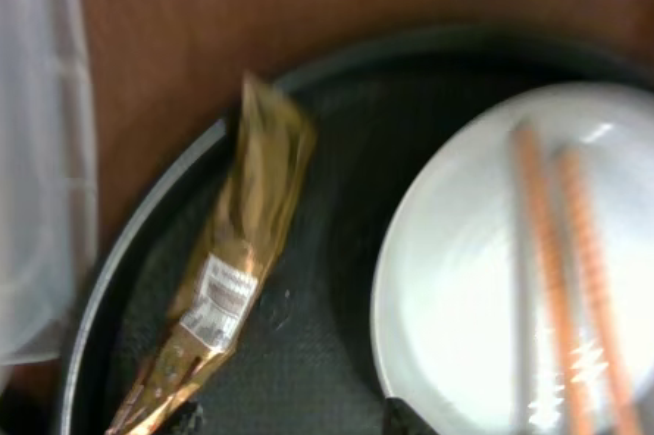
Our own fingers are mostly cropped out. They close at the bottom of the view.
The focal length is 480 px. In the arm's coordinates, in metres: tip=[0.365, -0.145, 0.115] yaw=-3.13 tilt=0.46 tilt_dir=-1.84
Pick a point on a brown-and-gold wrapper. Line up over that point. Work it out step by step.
Brown-and-gold wrapper: at (240, 246)
Where the gripper would land: (259, 325)
Offset right in the picture: about -0.009 m
Offset up in the picture: about 0.036 m
Picture right, in the arm's axes = (cos(yaw), sin(yaw)) = (cos(-3.13), sin(-3.13)) = (-1.000, -0.012)
Picture up, in the arm's axes = (-sin(yaw), cos(yaw)) = (0.012, -1.000)
Move = offset right * picture right + offset up * picture up = -0.009 * (-1.000, -0.012) + 0.036 * (0.012, -1.000) = (0.009, -0.036) m
Target = tip + move = (0.365, -0.145) + (0.009, -0.036) = (0.374, -0.181) m
Length of the move = sqrt(0.009^2 + (-0.036)^2) = 0.037 m
Lined up to begin with (within 0.02 m)? 0.037 >= 0.02, so no
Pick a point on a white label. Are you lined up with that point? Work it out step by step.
White label: at (227, 285)
Where the gripper would land: (259, 325)
Offset right in the picture: about -0.014 m
Offset up in the picture: about 0.021 m
Picture right, in the arm's axes = (cos(yaw), sin(yaw)) = (cos(-3.13), sin(-3.13)) = (-1.000, -0.012)
Picture up, in the arm's axes = (-sin(yaw), cos(yaw)) = (0.012, -1.000)
Move = offset right * picture right + offset up * picture up = -0.014 * (-1.000, -0.012) + 0.021 * (0.012, -1.000) = (0.014, -0.021) m
Target = tip + move = (0.365, -0.145) + (0.014, -0.021) = (0.379, -0.166) m
Length of the move = sqrt(0.014^2 + (-0.021)^2) = 0.025 m
Lined up (within 0.02 m)? 0.025 >= 0.02, so no
